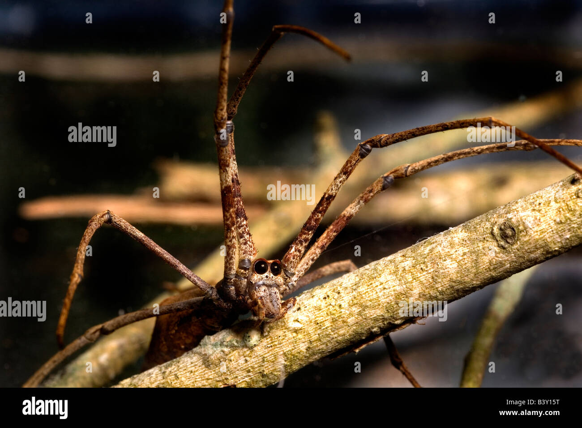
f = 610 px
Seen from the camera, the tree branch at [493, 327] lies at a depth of 6.7 cm.
